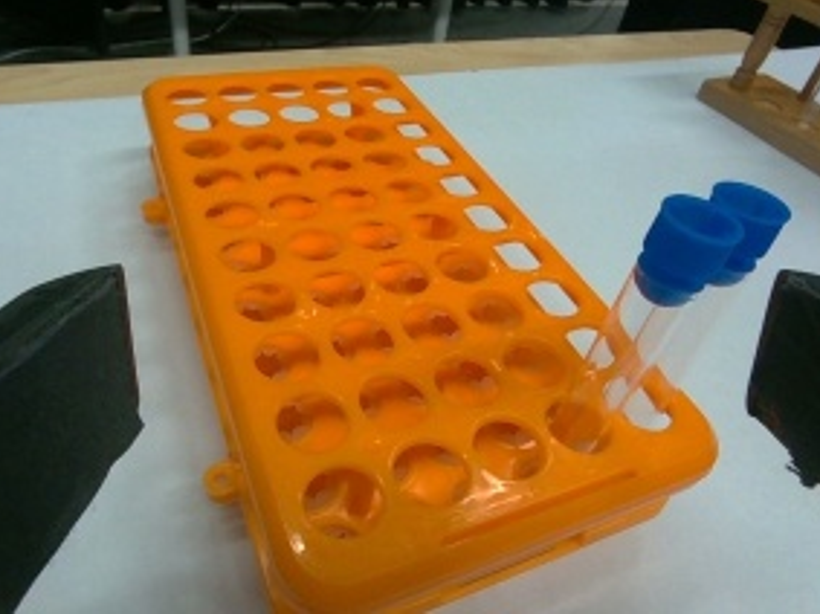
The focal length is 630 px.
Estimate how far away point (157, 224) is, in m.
0.28
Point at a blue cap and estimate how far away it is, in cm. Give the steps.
Location: (696, 233)
Opposite edges: (649, 296), (712, 206)
Apparent size = √((712 − 649)² + (296 − 206)²) = 110 px
Actual size ≈ 2.2 cm
Distance = focal length × actual size ÷ apparent size = 630 × 2.2 ÷ 110 = 12.6 cm
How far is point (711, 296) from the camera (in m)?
0.15
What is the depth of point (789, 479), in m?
0.22
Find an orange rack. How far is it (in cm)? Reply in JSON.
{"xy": [392, 308], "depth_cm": 19.3}
